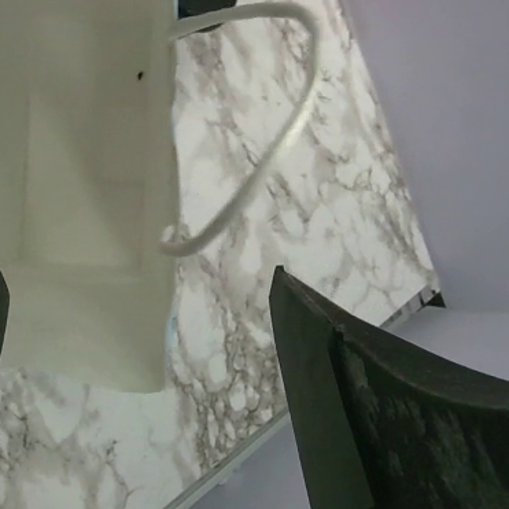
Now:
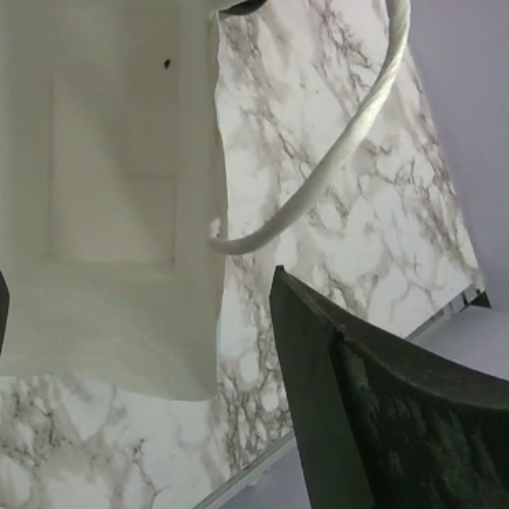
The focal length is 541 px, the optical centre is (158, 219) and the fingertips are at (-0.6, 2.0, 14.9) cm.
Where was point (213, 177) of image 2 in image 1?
[171, 184]
